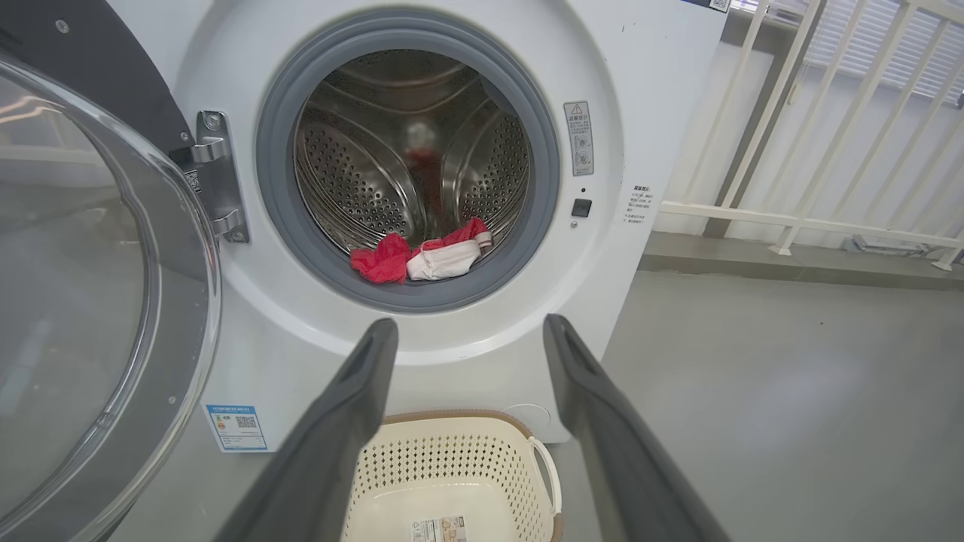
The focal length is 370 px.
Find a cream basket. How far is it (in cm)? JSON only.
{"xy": [446, 461], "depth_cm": 57.2}
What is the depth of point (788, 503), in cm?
61.0
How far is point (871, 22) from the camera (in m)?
1.082
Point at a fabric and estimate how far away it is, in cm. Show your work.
Position in the image: (379, 264)
Edges: (350, 258), (410, 258)
Span in pixels = 410 - 350 = 60 px
True span ≈ 8.1 cm
Depth = focal length · true span / span in pixels = 370 · 8.1 / 60 = 50.0 cm
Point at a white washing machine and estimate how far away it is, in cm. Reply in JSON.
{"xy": [389, 117], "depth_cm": 69.8}
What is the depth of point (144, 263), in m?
0.270
